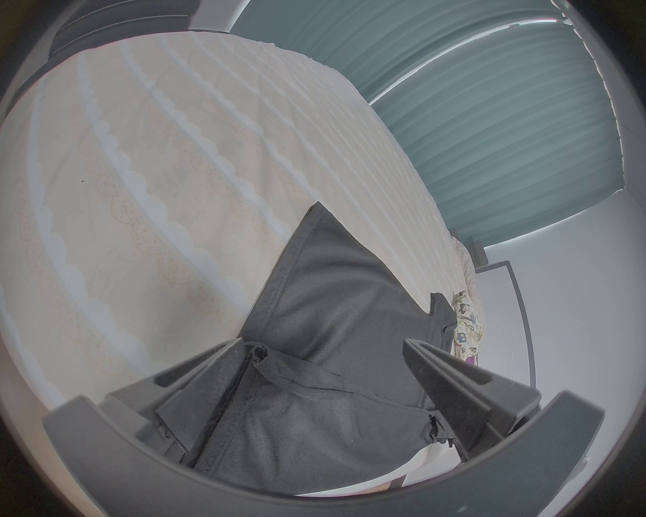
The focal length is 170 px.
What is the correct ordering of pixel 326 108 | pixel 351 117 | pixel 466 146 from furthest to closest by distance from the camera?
pixel 466 146 → pixel 351 117 → pixel 326 108

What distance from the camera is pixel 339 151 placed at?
1.036 ft

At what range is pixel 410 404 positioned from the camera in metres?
0.23

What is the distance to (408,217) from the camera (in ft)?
1.59

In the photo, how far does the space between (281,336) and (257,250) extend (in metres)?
0.07

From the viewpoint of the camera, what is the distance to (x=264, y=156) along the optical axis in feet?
0.60

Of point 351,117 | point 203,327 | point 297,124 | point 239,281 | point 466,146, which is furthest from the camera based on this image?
point 466,146

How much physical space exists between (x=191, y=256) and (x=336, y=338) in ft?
0.48

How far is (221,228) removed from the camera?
0.426 feet

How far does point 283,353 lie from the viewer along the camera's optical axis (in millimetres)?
124

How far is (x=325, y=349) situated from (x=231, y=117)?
11.12 inches

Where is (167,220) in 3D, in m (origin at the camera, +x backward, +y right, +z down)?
(-0.101, -0.114, -0.028)

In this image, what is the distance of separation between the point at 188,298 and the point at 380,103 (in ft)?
5.39

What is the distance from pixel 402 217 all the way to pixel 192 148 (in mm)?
470

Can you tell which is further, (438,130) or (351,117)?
(438,130)

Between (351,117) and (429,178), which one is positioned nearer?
(351,117)

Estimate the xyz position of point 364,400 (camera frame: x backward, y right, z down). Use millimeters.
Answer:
(-162, 48, 161)

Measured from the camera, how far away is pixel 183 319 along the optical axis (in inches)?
3.70

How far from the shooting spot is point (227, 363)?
7.5 cm

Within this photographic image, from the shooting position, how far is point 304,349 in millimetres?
136

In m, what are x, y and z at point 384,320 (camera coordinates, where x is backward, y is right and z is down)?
(-0.229, 0.086, 0.087)

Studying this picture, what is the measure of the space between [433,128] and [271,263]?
5.342 ft
